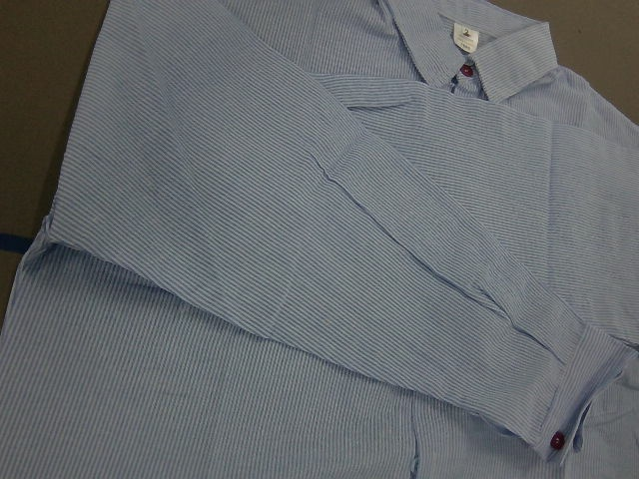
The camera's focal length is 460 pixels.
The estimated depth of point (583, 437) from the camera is 0.378 metres.
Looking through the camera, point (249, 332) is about 0.307 metres away.
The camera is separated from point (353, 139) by 0.359 metres.
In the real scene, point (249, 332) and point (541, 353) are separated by 0.238 metres, point to point.
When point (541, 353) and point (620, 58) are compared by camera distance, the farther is point (620, 58).
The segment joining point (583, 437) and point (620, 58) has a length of 0.386 metres.
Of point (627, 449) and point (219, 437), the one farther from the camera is point (627, 449).
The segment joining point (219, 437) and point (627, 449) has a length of 0.344 metres.
